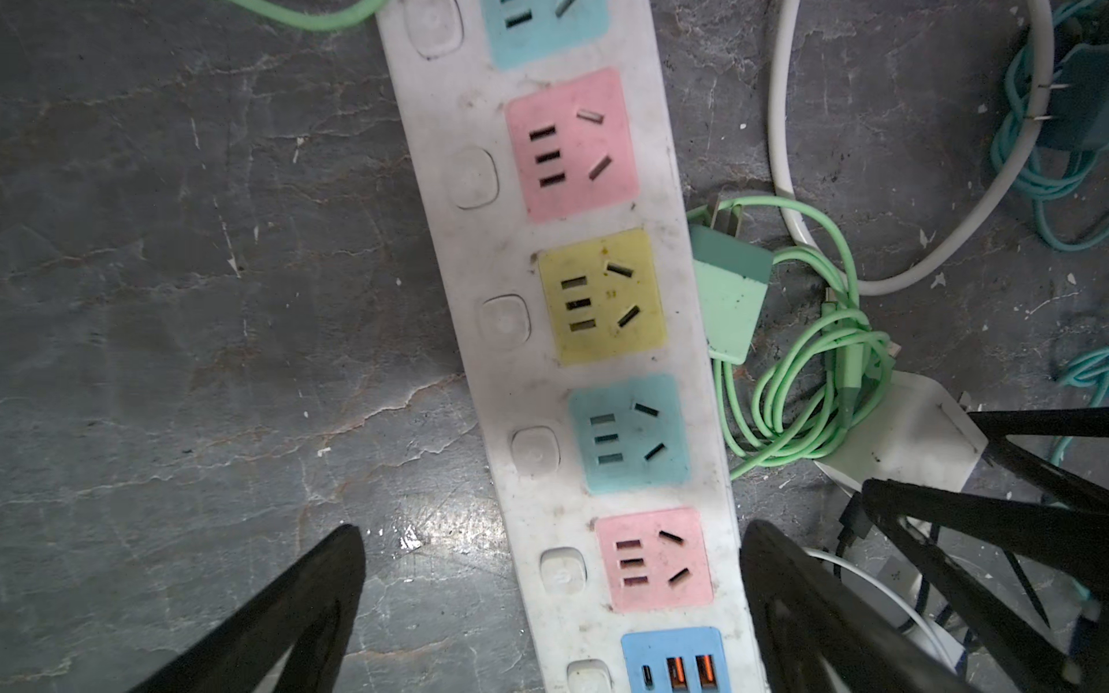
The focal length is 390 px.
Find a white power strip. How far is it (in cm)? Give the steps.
Location: (540, 360)
Edge pixels: (464, 367), (702, 325)
Apparent size = √((702 - 464)² + (367 - 325)²) = 242 px
Real size ≈ 7.6 cm
Distance = focal length × real size / apparent size = 390 × 7.6 / 242 = 12.2 cm
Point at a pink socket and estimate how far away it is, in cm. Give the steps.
Location: (654, 558)
Edge pixels: (605, 568), (706, 555)
Apparent size = √((706 - 605)² + (568 - 555)²) = 102 px
Real size ≈ 3.4 cm
Distance = focal length × real size / apparent size = 390 × 3.4 / 102 = 13.0 cm
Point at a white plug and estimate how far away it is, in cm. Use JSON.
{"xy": [900, 432], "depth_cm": 17.3}
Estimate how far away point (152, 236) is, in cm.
12.8
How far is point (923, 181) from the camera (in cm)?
20.3
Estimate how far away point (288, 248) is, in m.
0.137
